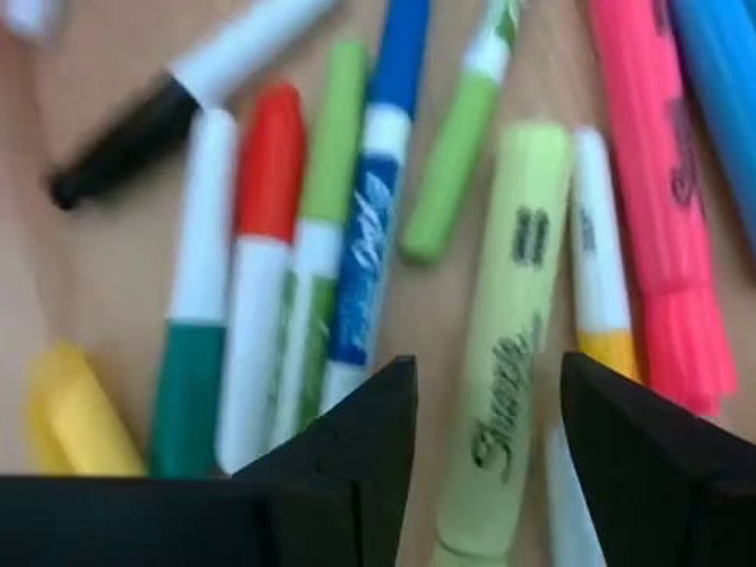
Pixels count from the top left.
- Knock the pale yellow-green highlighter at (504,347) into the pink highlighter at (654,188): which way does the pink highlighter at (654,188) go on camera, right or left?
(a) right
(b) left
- (a)
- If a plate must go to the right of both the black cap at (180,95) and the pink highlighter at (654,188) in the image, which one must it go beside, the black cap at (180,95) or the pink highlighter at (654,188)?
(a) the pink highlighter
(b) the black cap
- (a)
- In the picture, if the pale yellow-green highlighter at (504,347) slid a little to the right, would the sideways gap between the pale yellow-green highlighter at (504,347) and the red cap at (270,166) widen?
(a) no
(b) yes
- (b)
